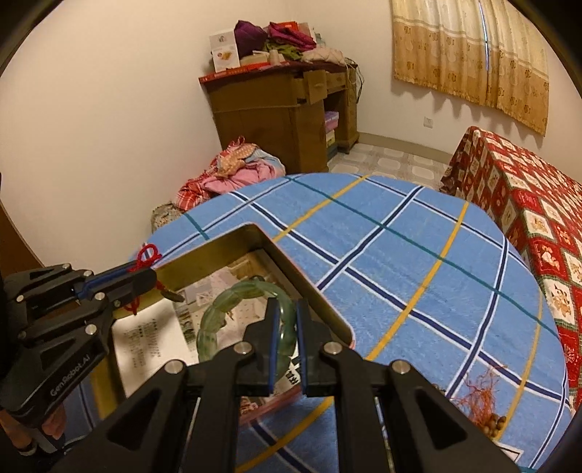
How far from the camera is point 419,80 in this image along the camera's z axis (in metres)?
1.149

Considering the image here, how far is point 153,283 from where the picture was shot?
0.463 ft

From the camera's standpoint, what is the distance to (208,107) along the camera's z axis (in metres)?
1.094

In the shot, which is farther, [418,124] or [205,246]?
[418,124]

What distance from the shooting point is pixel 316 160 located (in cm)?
126.1

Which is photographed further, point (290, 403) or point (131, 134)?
point (131, 134)

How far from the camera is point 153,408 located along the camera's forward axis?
0.160 ft

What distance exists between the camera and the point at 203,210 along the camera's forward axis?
308mm

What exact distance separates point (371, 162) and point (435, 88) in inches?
36.05

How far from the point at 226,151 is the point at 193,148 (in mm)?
259

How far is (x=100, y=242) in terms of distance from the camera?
0.814 meters

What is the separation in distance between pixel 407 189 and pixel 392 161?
64.95 inches

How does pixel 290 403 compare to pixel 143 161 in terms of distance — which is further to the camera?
pixel 143 161

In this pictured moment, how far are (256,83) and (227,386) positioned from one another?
3.905 ft

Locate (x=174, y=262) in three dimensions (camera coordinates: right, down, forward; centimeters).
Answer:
(-10.3, 1.3, 19.2)

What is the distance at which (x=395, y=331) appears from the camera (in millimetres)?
161

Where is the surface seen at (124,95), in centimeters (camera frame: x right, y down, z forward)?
(-73.7, -70.5, 63.8)
